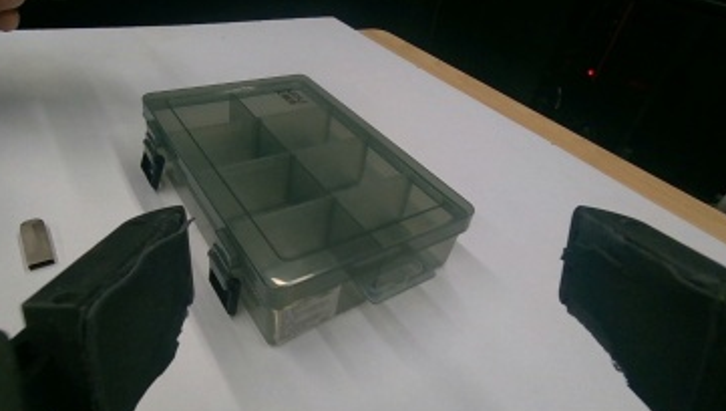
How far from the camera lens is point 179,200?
282mm

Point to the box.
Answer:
(302, 192)

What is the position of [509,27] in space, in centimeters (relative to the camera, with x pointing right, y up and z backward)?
(50.4, 61.4, -151.9)

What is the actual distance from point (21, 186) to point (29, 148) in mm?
46

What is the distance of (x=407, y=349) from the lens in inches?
9.02

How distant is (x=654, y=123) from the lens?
161.0cm

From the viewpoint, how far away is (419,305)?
9.99 inches

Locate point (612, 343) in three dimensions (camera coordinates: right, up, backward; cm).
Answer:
(4.6, -2.5, -8.3)

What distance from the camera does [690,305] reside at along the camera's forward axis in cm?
6.8

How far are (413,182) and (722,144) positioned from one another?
1703mm

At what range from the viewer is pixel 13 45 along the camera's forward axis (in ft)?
1.34

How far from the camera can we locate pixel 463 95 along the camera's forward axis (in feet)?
1.68

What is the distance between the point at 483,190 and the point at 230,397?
0.25 m

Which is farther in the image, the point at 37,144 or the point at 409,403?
the point at 37,144

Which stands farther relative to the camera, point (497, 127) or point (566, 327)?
point (497, 127)

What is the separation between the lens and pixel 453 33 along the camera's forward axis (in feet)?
5.41

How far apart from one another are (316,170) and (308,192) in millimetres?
23

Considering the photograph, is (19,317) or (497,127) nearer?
(19,317)
